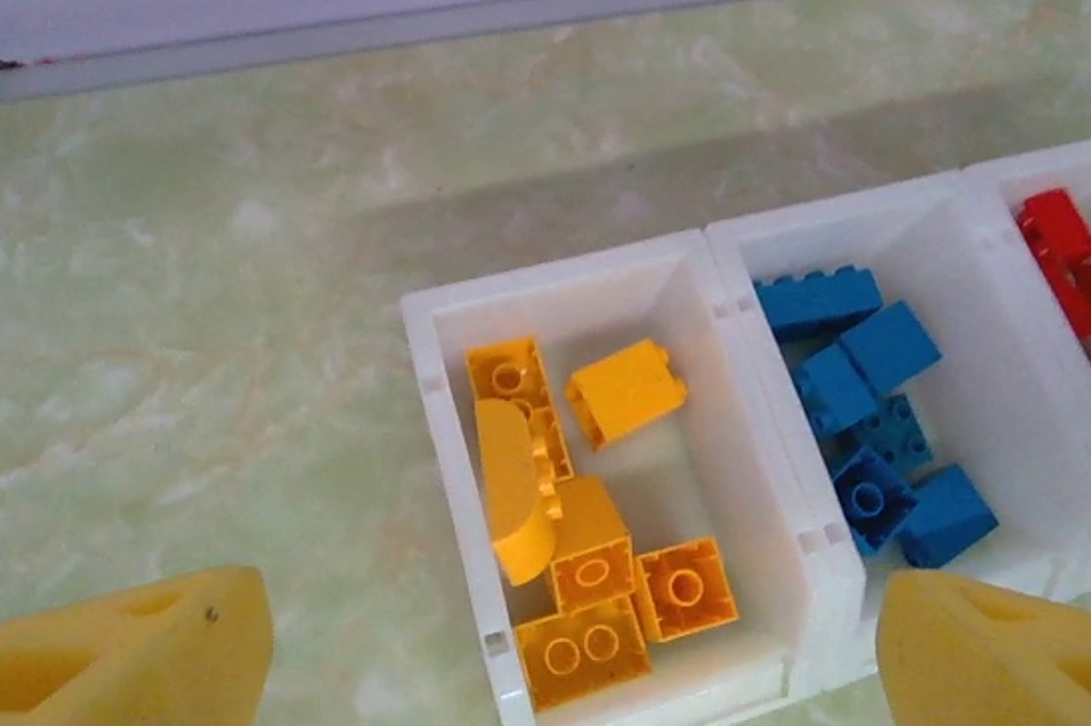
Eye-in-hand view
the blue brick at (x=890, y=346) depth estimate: 35 cm
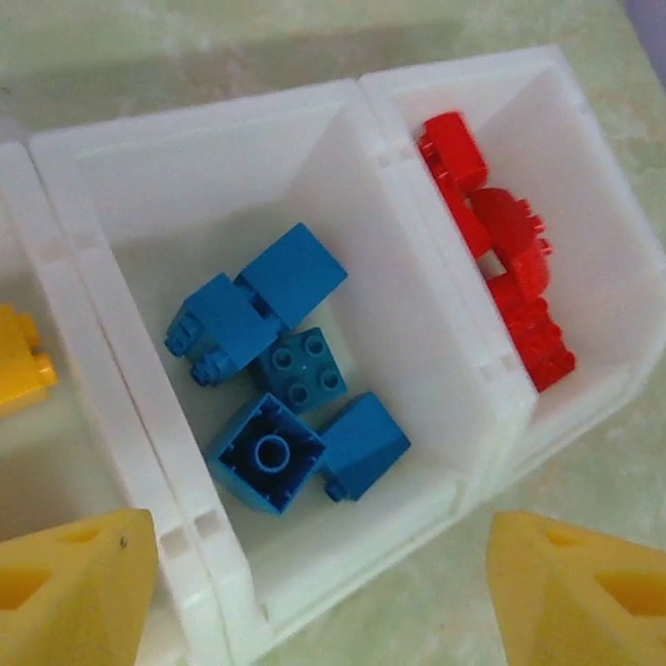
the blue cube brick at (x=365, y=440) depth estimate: 24 cm
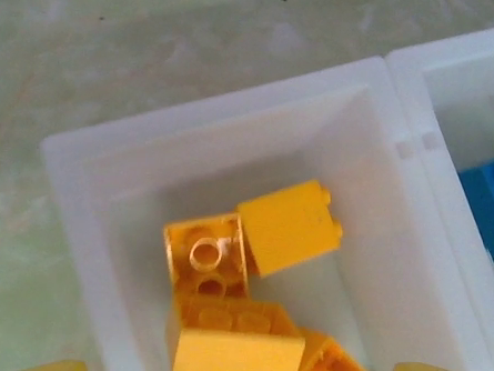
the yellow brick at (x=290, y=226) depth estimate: 19 cm
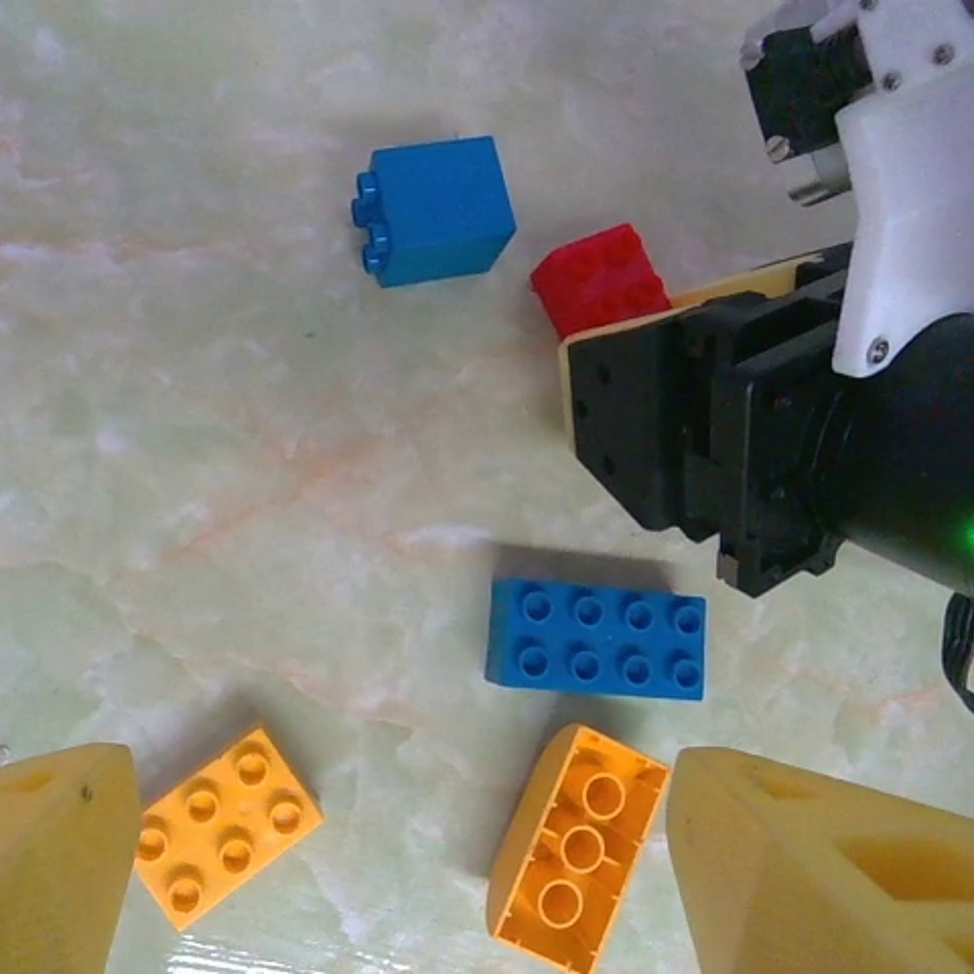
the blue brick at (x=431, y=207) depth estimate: 24 cm
